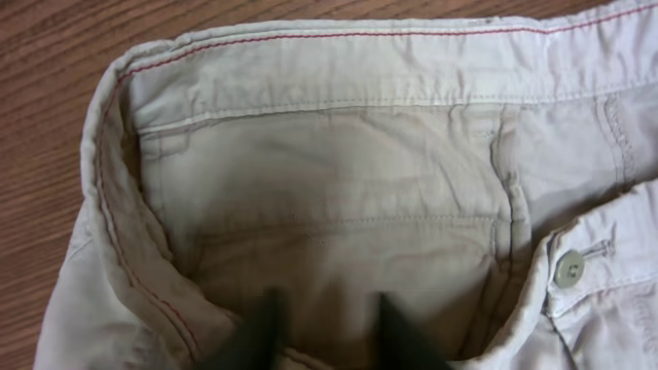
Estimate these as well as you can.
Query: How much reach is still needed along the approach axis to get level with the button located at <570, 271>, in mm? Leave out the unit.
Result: 48
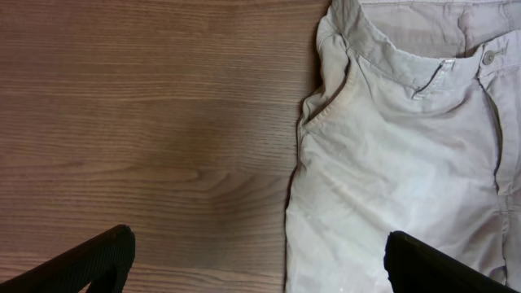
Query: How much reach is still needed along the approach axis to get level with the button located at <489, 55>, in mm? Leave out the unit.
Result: 278
